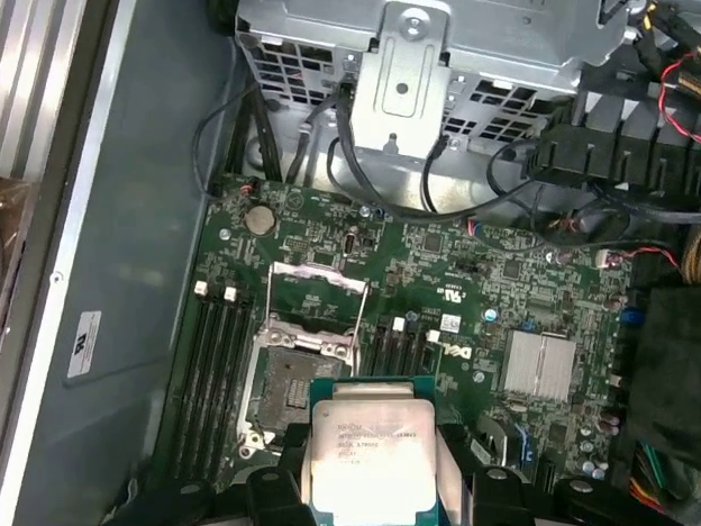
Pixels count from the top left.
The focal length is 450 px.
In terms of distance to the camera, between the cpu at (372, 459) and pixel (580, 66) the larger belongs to pixel (580, 66).
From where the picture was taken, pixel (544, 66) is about 0.24 m away.
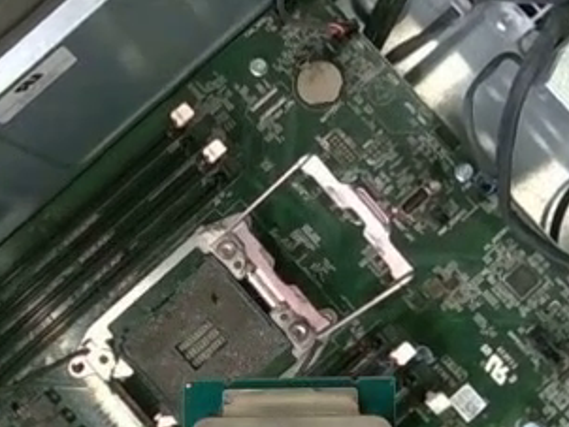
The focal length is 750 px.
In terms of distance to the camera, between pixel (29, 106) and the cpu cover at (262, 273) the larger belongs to the cpu cover at (262, 273).
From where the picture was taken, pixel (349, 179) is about 0.33 m away.
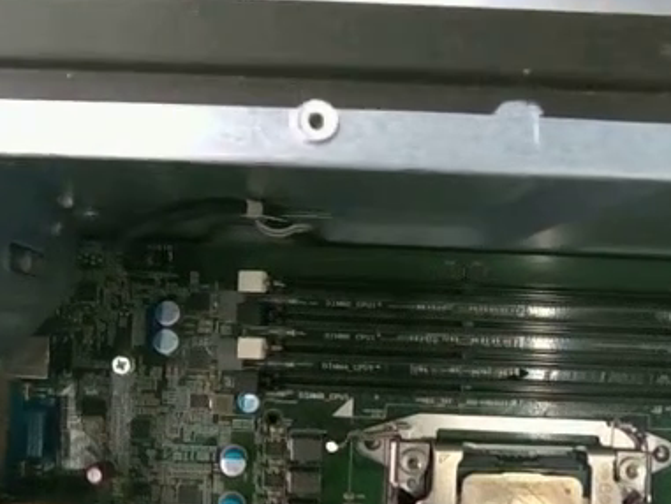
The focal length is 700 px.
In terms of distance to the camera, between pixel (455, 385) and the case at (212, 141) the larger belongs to pixel (455, 385).
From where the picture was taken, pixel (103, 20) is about 0.08 m away.
